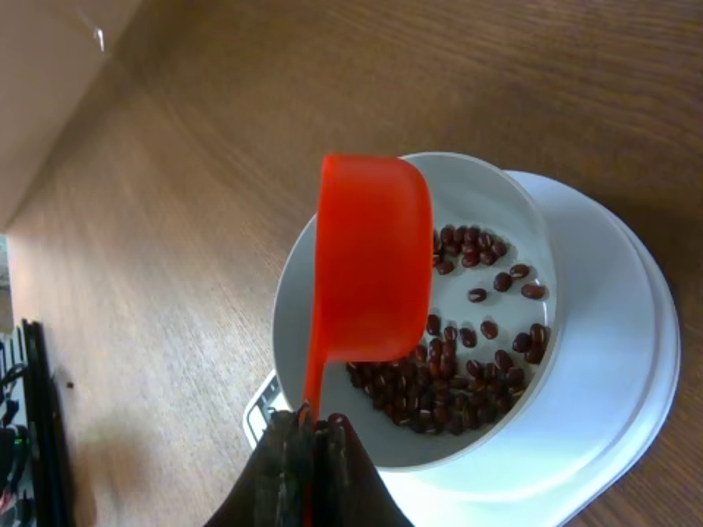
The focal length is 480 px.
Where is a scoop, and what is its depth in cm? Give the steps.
Position in the image: (375, 214)
Edges: (316, 285), (428, 294)
Size in pixels = √((428 - 316)² + (294 - 285)²) = 112 px
True size ≈ 2.5 cm
Depth = focal length × true size / size in pixels = 480 × 2.5 / 112 = 10.7 cm
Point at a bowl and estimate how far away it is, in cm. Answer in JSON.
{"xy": [479, 198], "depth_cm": 19.1}
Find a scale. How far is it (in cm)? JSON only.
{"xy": [522, 482], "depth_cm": 17.3}
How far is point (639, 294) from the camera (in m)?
0.17
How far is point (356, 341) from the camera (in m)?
0.10
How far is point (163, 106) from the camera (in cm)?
59.7
